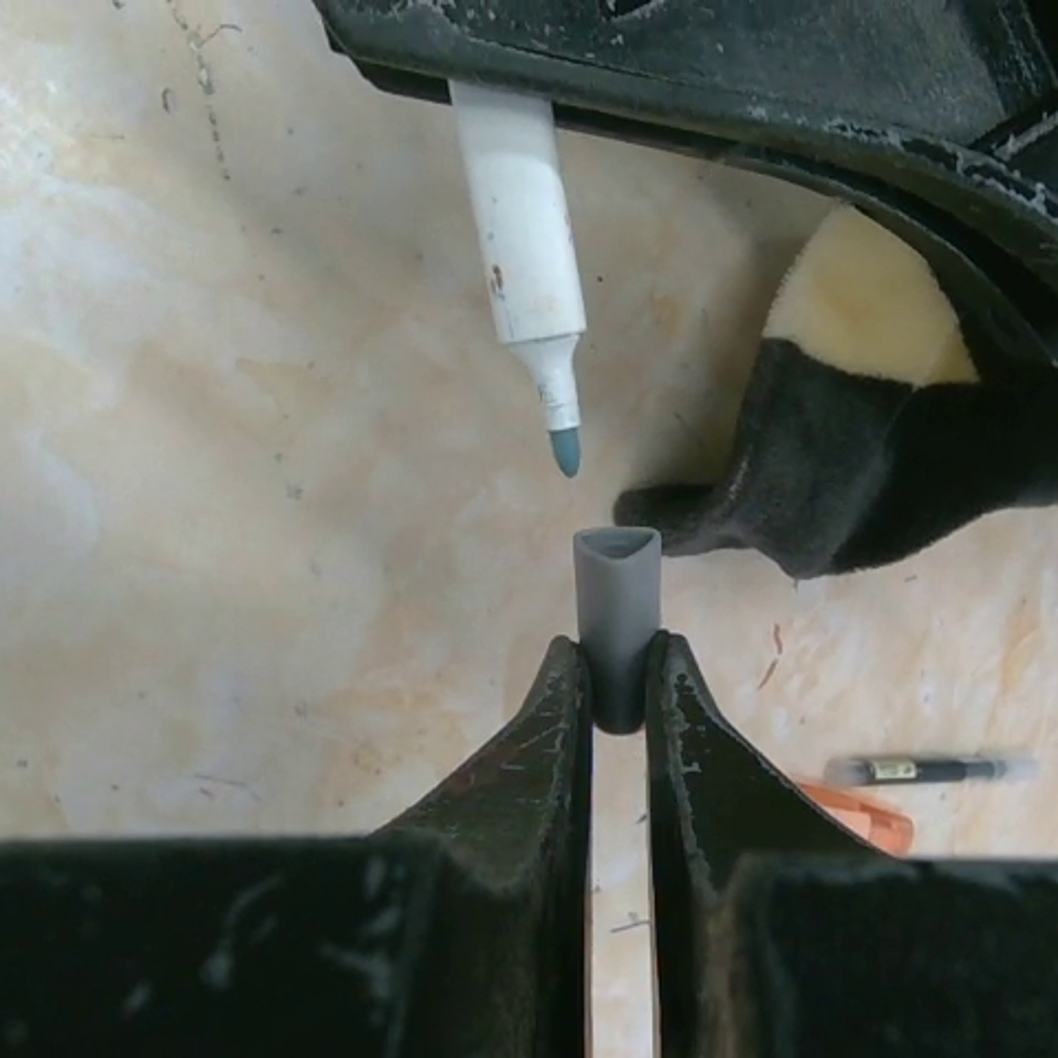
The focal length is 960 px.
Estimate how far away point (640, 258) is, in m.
0.244
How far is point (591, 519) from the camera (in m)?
0.254
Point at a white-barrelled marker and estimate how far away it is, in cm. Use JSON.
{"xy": [505, 122], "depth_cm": 12.1}
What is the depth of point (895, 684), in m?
0.359
